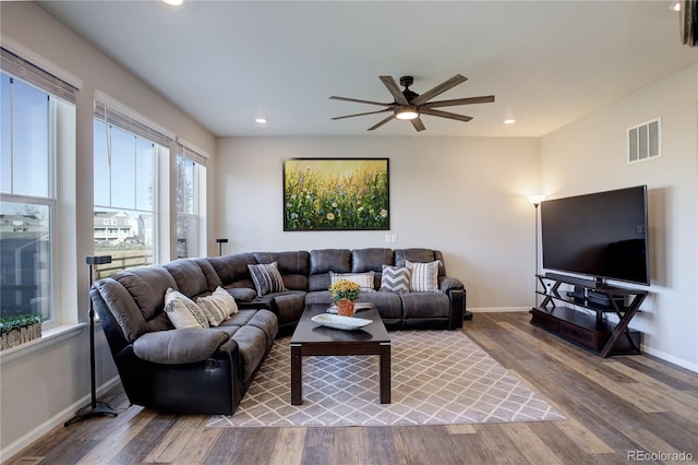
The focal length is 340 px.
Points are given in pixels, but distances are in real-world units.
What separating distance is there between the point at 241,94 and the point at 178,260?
6.46 ft

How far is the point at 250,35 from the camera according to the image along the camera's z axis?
2574 mm

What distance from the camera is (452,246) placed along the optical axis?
542 cm

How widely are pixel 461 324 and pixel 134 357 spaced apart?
3.67 m

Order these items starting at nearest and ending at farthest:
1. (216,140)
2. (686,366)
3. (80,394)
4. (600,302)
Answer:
(80,394)
(686,366)
(600,302)
(216,140)

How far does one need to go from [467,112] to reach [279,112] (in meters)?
2.39

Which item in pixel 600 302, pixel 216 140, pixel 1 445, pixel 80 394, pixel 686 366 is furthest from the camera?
pixel 216 140

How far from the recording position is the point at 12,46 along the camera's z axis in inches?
79.0

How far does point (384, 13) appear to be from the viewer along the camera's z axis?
231cm

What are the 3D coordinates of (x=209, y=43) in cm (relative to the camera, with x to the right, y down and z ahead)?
(-111, -150, 267)

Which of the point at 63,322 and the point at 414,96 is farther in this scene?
the point at 414,96

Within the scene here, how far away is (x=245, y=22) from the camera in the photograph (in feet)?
7.91

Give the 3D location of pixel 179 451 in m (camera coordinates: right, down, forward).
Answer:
(-1.01, 1.30, 2.00)

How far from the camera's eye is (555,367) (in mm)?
3205

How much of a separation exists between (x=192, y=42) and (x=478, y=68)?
2.48m

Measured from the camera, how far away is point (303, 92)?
3.63 meters

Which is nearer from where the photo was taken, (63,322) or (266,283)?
(63,322)

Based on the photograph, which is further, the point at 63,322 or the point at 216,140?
the point at 216,140

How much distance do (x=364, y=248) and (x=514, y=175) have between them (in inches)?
106

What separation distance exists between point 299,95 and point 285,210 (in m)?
2.07

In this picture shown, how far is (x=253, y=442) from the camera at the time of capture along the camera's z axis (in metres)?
2.09

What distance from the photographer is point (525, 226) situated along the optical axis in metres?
5.45

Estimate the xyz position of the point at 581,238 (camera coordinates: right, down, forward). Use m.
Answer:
(2.81, 0.07, 4.05)
